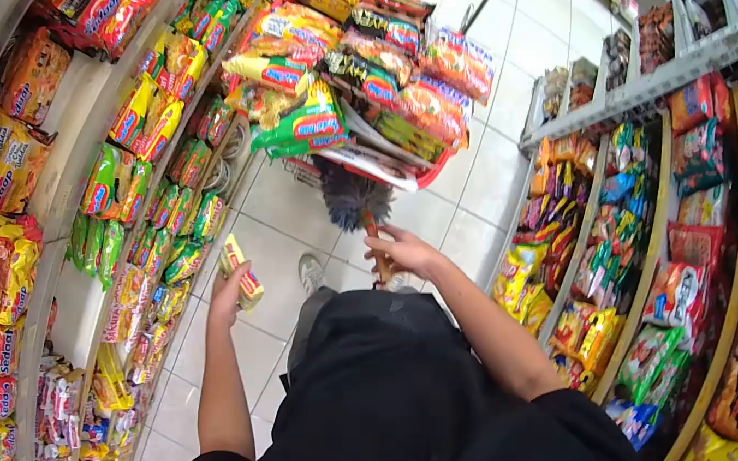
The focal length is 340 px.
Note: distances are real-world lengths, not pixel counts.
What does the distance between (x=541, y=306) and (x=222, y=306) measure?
980 mm

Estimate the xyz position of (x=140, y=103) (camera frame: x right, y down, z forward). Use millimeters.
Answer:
(-363, -203, 423)

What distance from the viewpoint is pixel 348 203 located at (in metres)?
0.640

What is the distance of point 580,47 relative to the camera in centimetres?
146.7

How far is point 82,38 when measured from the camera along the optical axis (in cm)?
26.6

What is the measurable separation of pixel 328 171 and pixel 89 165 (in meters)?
0.475

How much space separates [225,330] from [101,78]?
432 millimetres

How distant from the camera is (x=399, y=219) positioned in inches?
52.66

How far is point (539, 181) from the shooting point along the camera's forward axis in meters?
1.135

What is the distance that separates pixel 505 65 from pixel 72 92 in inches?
64.97

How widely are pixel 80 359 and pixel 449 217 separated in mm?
1342

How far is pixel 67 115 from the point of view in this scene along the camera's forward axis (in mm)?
320

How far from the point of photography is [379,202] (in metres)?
0.665

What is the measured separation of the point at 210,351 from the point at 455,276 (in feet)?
1.223

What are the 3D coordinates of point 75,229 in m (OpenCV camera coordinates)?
(-0.560, 0.012, 0.470)

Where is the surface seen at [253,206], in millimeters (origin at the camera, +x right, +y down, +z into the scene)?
(-441, -88, 1237)

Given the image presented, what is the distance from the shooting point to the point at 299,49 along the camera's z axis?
1.341 ft

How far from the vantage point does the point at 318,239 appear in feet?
4.141
